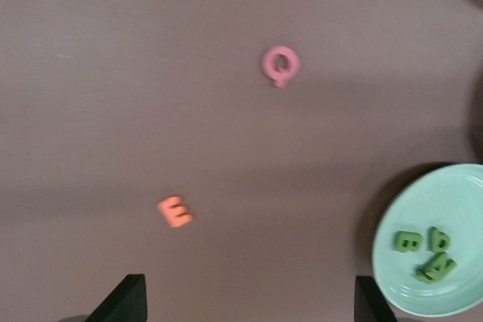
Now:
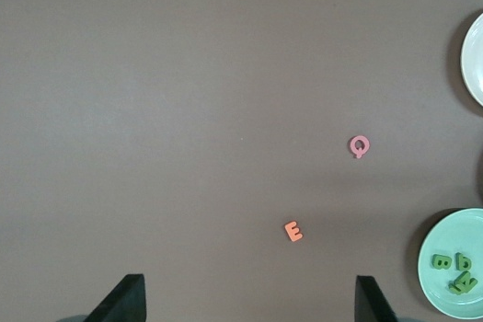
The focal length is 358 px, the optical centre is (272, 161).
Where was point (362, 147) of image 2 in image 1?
[285, 68]
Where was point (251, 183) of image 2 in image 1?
[91, 134]
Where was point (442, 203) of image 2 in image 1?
[414, 156]
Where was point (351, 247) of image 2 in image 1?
[272, 229]
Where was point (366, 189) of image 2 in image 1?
[294, 137]
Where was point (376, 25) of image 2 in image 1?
out of view
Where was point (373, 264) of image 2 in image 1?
[305, 250]
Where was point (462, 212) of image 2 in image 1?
[445, 171]
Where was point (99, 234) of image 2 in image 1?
out of view
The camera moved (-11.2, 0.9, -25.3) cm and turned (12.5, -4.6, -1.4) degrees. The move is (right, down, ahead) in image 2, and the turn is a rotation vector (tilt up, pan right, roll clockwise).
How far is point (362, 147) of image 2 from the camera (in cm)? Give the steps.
Same point in image 1: (285, 68)
Lens distortion: small
With the camera's turn undone = (285, 68) rotated by (-12.5, 4.6, 1.4) degrees = (314, 149)
Disparity in x = 314 - 362 = -48 px
Pixels from centre = 314 - 272 = 42 px
Depth = (focal length · move right - pixels from centre · move ahead) / disparity = (358 · (-11.2) - 42 · (-25.3)) / (-48) = (-4009.6 - (-1062.6)) / (-48) = -2947 / (-48) = 61.4 cm
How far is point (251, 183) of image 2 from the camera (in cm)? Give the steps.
Same point in image 1: (91, 134)
Lens distortion: small
With the camera's turn undone = (91, 134) rotated by (-12.5, 4.6, 1.4) degrees = (125, 208)
Disparity in x = 125 - 251 = -126 px
Pixels from centre = 125 - 272 = -147 px
Depth = (focal length · move right - pixels from centre · move ahead) / disparity = (358 · (-11.2) - (-147) · (-25.3)) / (-126) = (-4009.6 - 3719.1) / (-126) = -7728.7 / (-126) = 61.3 cm
